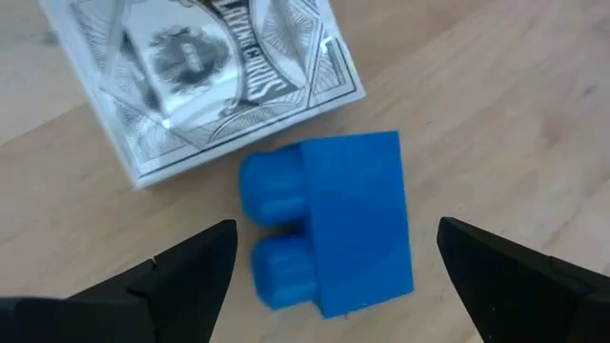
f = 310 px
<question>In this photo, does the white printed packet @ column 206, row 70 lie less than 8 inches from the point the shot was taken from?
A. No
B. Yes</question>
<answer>B.</answer>
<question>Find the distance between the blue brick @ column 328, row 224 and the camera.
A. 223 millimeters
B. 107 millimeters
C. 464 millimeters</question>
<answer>B.</answer>
